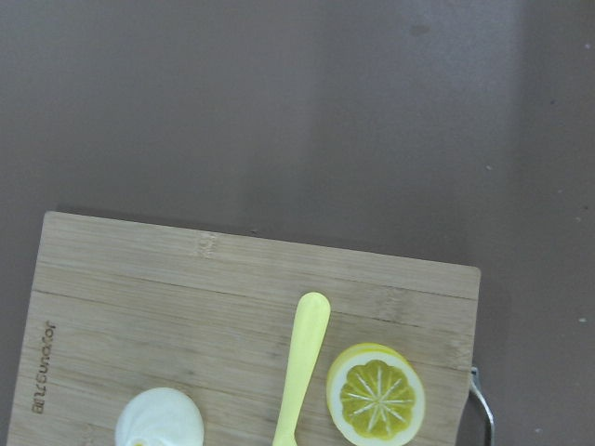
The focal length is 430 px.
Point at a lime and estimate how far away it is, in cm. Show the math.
Location: (375, 389)
Endpoints: (326, 394), (424, 394)
Size in pixels = 424 - 326 = 98 px
Real size ~ 5.9 cm
Distance = focal length * real size / size in pixels = 430 * 5.9 / 98 = 25.9 cm
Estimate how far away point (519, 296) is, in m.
0.281
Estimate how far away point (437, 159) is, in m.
0.301
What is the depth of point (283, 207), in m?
0.322
